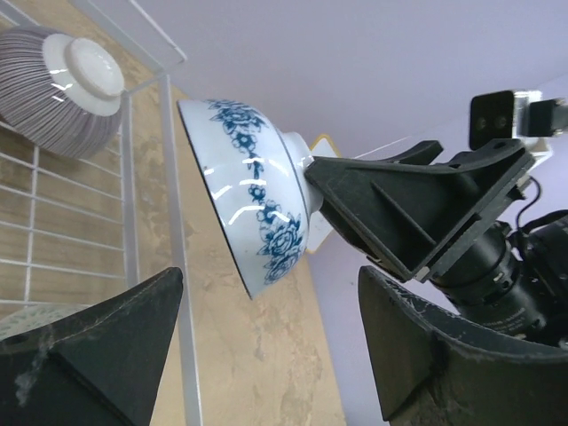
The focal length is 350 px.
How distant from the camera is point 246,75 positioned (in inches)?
24.44

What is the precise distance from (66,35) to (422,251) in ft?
1.016

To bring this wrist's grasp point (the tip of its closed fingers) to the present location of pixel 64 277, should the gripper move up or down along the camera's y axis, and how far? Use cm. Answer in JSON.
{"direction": "down", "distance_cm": 3.0}

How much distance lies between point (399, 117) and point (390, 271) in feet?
2.478

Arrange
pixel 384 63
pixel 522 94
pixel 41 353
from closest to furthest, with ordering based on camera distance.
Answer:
pixel 41 353, pixel 522 94, pixel 384 63

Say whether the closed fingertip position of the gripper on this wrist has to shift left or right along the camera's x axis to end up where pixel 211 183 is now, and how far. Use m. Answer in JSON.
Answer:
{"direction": "left", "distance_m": 0.024}

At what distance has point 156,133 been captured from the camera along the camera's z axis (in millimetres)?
500

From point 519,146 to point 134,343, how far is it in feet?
0.678

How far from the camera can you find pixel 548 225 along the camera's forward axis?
23.9 cm

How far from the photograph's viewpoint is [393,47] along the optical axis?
63.6 cm

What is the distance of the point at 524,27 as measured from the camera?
66.3cm

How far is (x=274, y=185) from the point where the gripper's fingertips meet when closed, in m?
0.039

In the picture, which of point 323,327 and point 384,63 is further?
point 323,327

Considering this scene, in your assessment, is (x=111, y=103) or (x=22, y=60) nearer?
(x=22, y=60)

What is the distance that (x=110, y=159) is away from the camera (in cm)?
40.0

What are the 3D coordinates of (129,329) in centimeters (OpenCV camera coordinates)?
(-4.5, 3.2, 9.7)

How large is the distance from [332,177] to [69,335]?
13.4 centimetres

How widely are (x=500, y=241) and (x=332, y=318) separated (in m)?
0.724

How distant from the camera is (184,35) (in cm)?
51.4

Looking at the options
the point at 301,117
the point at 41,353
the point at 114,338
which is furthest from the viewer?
the point at 301,117

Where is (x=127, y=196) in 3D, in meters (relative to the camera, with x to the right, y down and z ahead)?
(-0.158, -0.019, 0.338)

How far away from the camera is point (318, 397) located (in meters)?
0.711

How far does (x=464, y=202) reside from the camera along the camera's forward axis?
0.192 metres

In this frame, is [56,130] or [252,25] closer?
[56,130]

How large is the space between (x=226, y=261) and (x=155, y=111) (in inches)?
10.04

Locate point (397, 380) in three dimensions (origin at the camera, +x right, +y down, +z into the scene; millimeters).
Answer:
(31, 47, 99)

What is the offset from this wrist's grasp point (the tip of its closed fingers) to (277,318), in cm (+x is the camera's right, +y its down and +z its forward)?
(-1.3, 17.1, 51.3)
